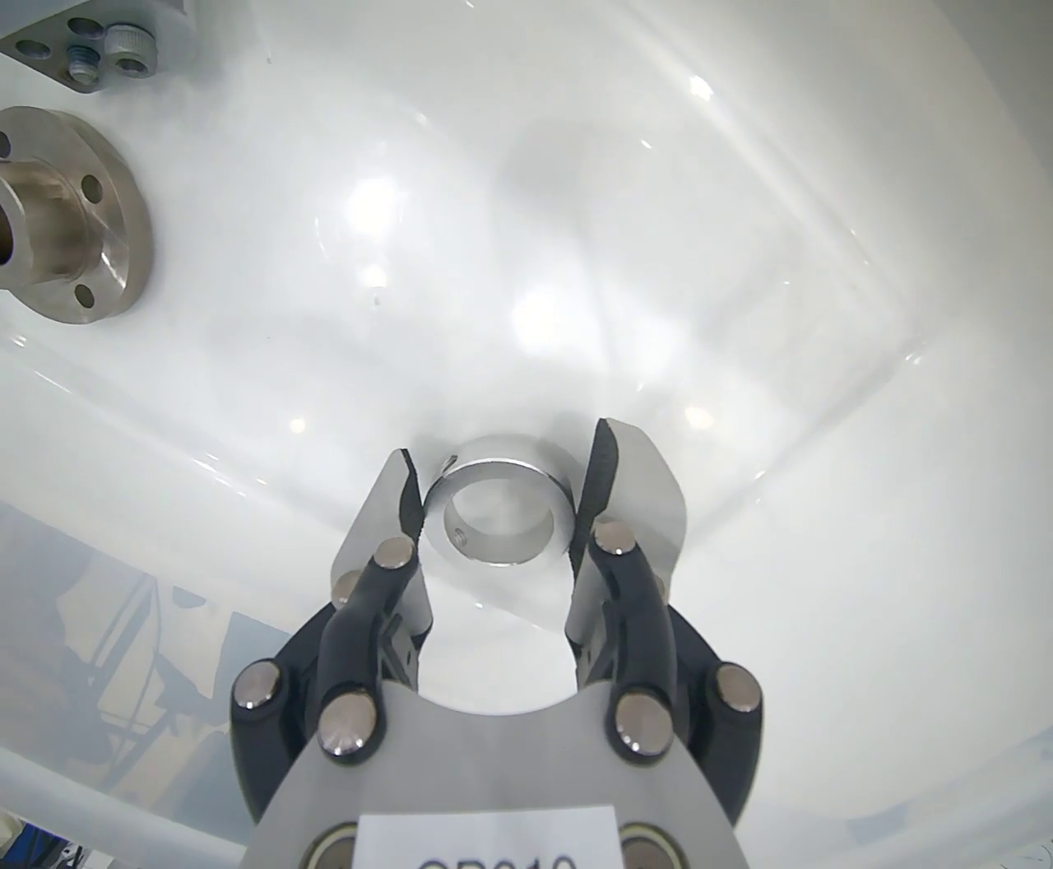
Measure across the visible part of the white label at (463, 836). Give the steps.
True span ≈ 3.3 cm
Edge pixels: (356, 836), (619, 836)
Span in the image = 619 - 356 = 263 px
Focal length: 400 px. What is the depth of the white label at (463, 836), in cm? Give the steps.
Distance = focal length * true span / span in the image = 400 * 3.3 / 263 = 5.0 cm
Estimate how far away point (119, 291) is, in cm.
10.4
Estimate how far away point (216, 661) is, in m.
0.202
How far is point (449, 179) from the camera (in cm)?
9.7
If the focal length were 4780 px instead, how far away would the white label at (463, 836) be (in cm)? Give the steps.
Distance = focal length * true span / span in the image = 4780 * 3.3 / 263 = 60.0 cm
